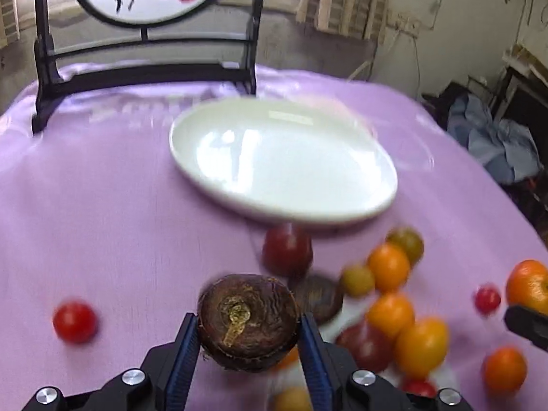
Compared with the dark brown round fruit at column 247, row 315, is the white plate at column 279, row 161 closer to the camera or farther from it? farther
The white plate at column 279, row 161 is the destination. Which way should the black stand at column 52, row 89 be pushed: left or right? right
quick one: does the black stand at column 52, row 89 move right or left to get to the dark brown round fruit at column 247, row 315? right
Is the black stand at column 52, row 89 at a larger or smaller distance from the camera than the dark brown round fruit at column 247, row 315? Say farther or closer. farther
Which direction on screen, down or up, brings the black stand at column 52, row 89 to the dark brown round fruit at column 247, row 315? down
